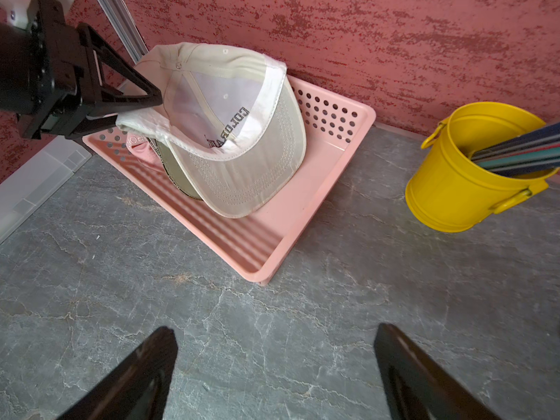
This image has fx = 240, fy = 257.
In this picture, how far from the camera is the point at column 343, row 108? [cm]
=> 33.3
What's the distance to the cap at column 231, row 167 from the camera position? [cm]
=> 29.7
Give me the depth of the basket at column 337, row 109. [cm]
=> 33.5
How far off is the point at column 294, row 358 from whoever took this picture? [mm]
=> 265
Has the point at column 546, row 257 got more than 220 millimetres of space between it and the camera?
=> yes
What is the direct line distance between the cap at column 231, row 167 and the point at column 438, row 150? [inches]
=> 9.3
